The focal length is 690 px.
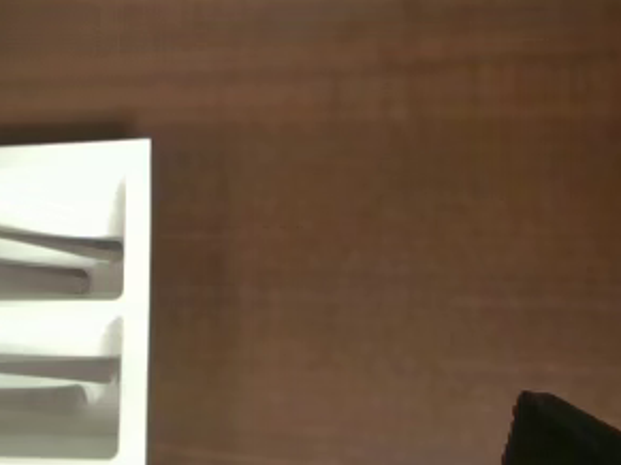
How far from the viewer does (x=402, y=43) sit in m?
0.559

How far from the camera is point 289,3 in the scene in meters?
0.567

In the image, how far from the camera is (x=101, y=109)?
54.2 centimetres

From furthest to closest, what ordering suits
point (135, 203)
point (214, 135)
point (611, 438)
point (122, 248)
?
point (214, 135)
point (122, 248)
point (135, 203)
point (611, 438)

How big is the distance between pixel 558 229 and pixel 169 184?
280 mm

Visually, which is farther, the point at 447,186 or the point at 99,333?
the point at 447,186

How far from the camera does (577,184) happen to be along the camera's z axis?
1.758 feet

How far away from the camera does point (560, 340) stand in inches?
20.08

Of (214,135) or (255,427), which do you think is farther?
(214,135)

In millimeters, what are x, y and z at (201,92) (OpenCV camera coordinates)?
(-88, -113, 547)

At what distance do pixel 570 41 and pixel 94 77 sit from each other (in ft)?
1.224

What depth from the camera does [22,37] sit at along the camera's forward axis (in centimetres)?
55.6

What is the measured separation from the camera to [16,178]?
0.482 metres

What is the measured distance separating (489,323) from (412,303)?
2.01 inches

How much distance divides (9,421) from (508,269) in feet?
1.217

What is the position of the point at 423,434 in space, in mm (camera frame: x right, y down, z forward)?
(71, 132, 493)

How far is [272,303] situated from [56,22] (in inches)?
11.98

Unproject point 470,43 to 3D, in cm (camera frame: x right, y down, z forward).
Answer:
(12.1, -14.7, 56.1)

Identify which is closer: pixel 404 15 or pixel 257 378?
pixel 257 378

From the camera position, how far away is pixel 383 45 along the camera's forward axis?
559 millimetres

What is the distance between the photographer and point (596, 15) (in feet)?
1.861

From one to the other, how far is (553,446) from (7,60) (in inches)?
22.36

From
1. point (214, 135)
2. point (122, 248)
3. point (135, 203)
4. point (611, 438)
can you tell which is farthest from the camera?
point (214, 135)
